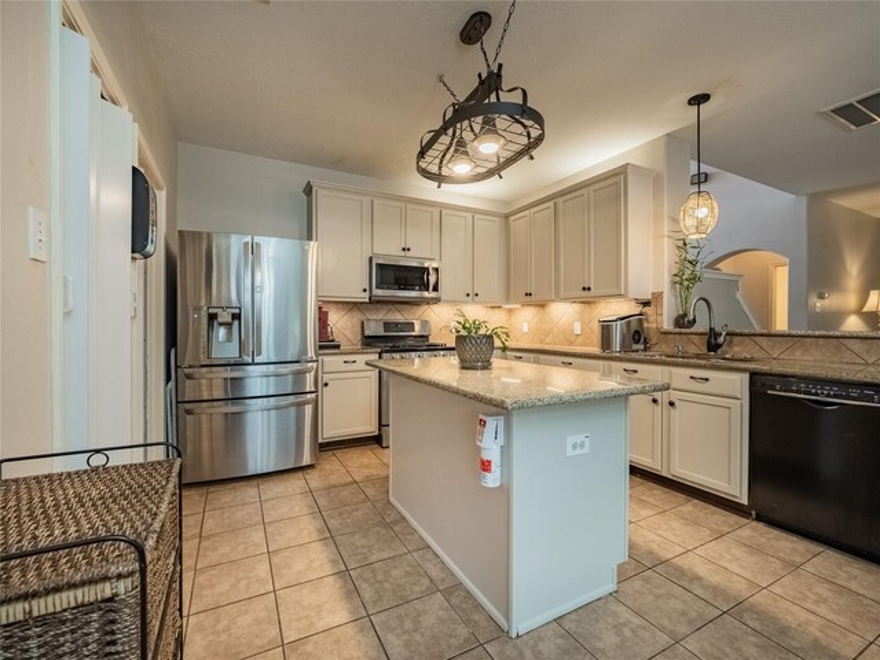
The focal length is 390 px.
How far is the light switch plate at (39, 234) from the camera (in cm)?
98.4
